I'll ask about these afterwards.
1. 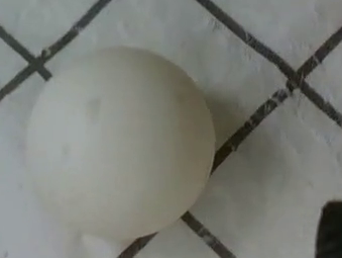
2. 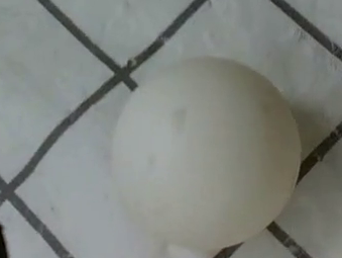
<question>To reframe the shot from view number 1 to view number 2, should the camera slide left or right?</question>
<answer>left</answer>
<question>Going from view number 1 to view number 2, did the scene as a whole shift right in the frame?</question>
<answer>yes</answer>
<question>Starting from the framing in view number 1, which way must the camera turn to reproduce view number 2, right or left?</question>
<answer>left</answer>
